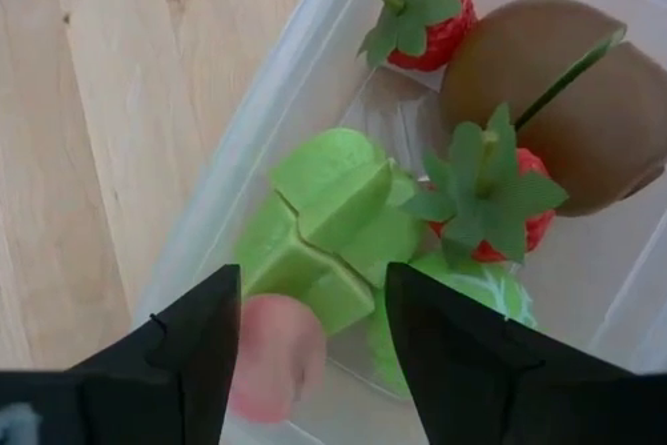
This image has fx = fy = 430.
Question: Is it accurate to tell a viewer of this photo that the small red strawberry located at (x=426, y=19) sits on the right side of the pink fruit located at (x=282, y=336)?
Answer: yes

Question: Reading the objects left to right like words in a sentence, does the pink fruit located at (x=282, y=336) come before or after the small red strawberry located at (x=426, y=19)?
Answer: before

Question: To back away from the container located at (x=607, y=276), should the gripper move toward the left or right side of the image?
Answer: left

